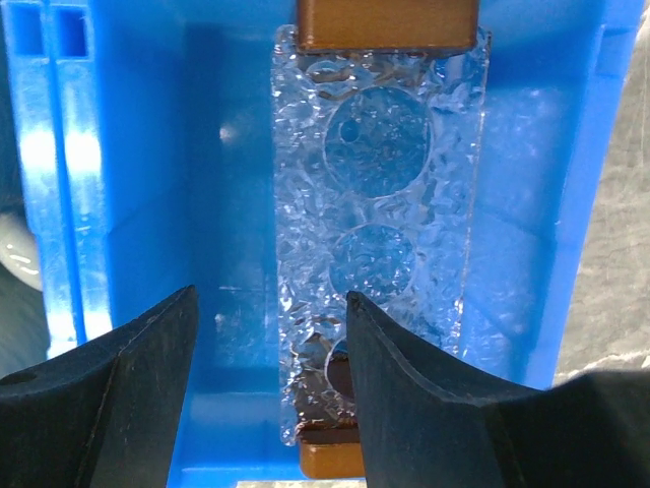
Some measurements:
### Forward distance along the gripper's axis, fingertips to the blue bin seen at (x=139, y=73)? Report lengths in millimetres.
54 mm

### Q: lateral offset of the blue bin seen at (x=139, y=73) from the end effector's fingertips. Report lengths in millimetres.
43 mm left

